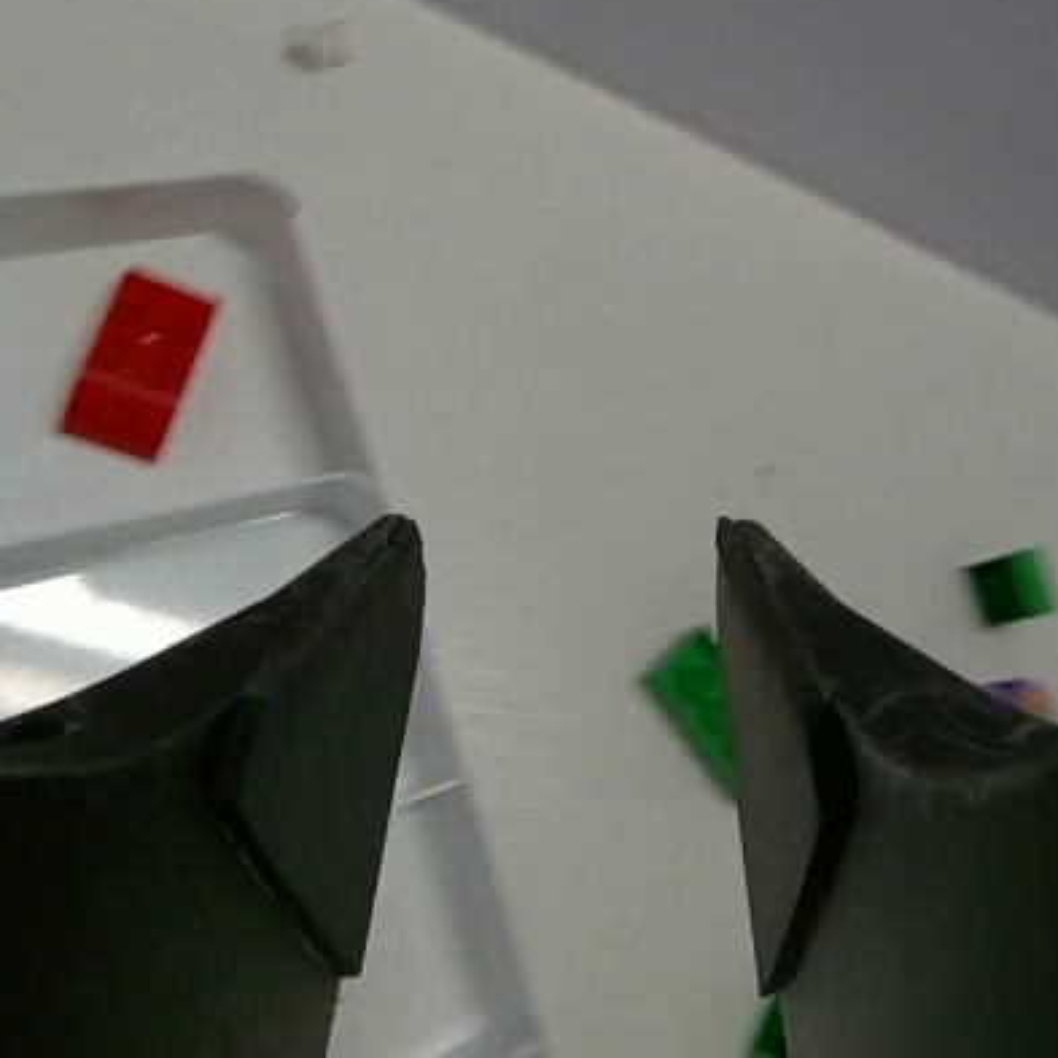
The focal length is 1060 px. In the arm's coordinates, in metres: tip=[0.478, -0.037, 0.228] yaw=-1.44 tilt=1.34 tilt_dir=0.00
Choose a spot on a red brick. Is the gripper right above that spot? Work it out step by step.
Red brick: pixel (141, 364)
Going straight down, the gripper lands at: (240, 725)
Offset right in the picture ≈ -0.050 m
Offset up in the picture ≈ 0.103 m
Picture right, in the arm's axes = (cos(yaw), sin(yaw)) = (cos(-1.44), sin(-1.44)) = (0.130, -0.991)
Picture up, in the arm's axes = (-sin(yaw), cos(yaw)) = (0.991, 0.130)
Move = offset right × picture right + offset up × picture up = -0.050 × (0.130, -0.991) + 0.103 × (0.991, 0.130) = (0.096, 0.063) m
Goal = tip + move = (0.478, -0.037) + (0.096, 0.063) = (0.574, 0.026) m
Length of the move = √(0.096² + 0.063²) = 0.115 m
Lined up (within 0.02 m)? 0.115 ≥ 0.02, so no
